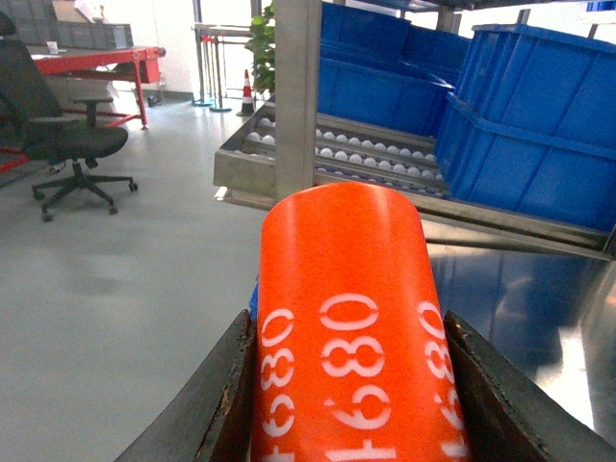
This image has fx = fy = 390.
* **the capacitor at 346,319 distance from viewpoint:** 3.0 inches
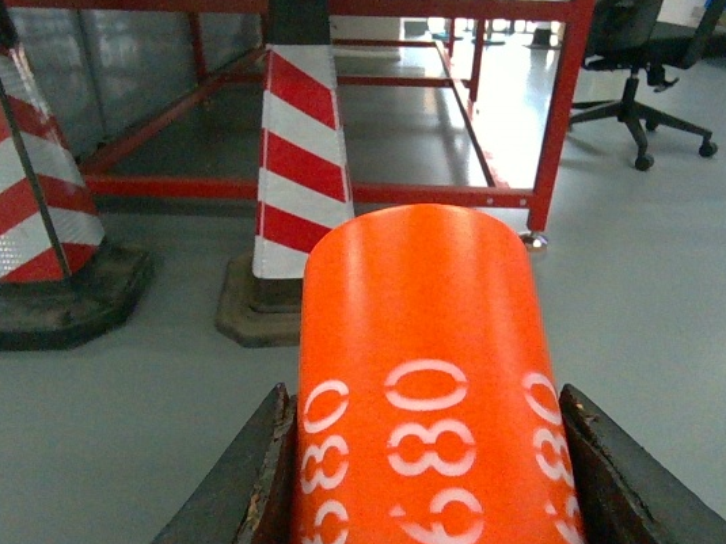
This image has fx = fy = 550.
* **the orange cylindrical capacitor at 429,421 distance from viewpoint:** 2.8 inches
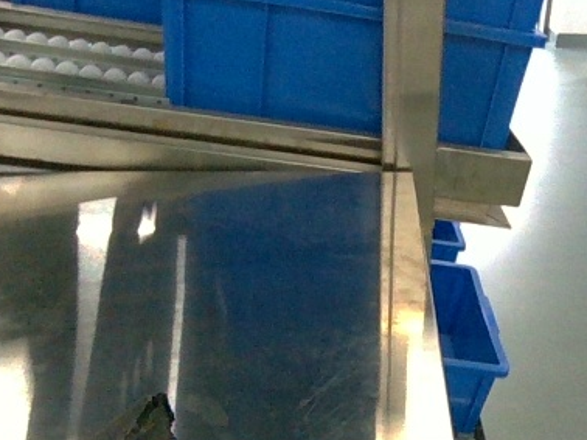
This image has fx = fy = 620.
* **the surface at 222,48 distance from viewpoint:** 32.0 inches
